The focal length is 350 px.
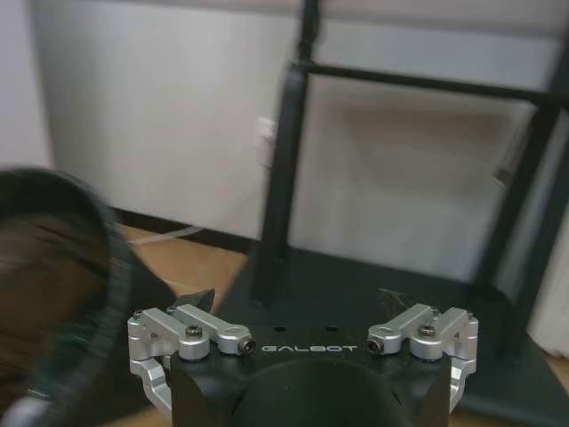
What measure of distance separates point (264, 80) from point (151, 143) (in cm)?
42.1

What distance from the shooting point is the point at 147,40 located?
0.979 meters

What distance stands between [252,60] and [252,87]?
6.7 centimetres

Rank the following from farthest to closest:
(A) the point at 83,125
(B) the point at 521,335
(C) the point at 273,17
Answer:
(A) the point at 83,125, (C) the point at 273,17, (B) the point at 521,335

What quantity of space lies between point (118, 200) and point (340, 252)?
0.779m

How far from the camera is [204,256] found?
109.7 cm

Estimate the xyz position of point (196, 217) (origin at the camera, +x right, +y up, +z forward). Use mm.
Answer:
(-276, -2, 1147)

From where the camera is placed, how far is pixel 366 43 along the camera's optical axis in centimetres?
83.8

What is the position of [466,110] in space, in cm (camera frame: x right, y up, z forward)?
(44.5, 25.5, 82.8)

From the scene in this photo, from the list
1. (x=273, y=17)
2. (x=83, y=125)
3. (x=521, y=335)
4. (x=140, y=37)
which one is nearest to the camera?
(x=521, y=335)

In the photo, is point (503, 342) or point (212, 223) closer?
point (503, 342)

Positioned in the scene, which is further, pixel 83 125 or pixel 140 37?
pixel 83 125

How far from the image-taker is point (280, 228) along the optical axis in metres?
0.725

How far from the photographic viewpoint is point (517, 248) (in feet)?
2.661

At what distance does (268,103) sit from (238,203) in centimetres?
31.5

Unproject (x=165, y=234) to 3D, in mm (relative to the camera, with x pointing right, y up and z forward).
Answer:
(-390, -59, 1179)

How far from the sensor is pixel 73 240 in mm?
344

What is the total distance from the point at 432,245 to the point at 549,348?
0.345 m

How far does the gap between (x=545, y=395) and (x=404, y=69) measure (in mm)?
728

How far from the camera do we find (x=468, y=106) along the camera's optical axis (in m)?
0.824

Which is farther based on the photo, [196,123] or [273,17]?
[196,123]

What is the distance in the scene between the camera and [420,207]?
3.071 feet

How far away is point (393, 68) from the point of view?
2.713 feet
